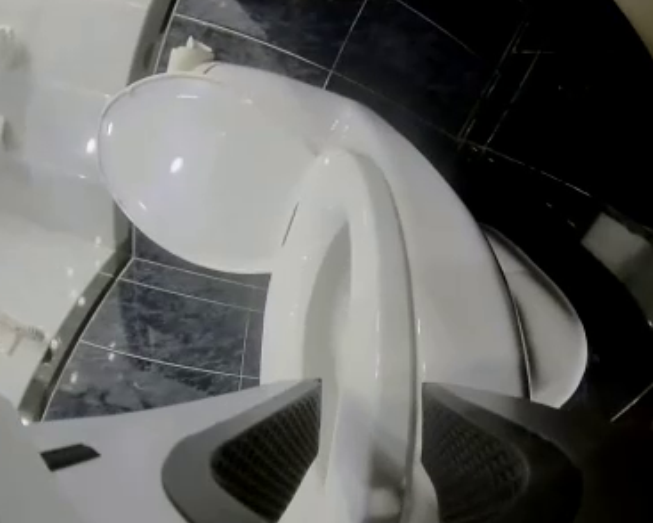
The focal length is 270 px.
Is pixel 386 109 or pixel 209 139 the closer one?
pixel 209 139

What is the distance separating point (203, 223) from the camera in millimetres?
509

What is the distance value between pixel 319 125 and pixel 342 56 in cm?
28.7

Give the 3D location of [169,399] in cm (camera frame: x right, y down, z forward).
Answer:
(-35.3, 30.1, 53.7)

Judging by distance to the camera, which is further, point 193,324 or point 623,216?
point 193,324

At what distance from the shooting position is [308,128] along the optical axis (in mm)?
406

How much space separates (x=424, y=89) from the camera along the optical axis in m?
0.585

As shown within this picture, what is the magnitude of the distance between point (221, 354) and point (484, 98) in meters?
0.989

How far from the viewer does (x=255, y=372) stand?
0.674 meters

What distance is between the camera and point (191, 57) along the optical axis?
0.454m

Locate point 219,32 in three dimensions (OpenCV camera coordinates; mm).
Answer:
(-262, -506, 488)

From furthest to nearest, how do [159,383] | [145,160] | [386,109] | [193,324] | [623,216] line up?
[193,324] > [386,109] > [159,383] > [145,160] > [623,216]

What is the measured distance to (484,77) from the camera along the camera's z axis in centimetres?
56.0

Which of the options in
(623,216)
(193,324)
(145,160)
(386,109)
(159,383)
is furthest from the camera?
(193,324)

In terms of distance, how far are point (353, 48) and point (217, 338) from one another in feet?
2.647

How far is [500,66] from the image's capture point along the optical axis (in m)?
0.533

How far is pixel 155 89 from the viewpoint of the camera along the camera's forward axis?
38.2 centimetres

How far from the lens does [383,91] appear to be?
1.928 feet

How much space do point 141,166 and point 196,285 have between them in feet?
1.457

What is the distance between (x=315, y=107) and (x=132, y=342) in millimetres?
671

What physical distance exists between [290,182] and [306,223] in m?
0.093

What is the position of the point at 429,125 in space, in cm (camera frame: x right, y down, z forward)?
(27.1, -37.2, 64.1)

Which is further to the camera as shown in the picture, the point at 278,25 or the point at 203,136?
the point at 278,25
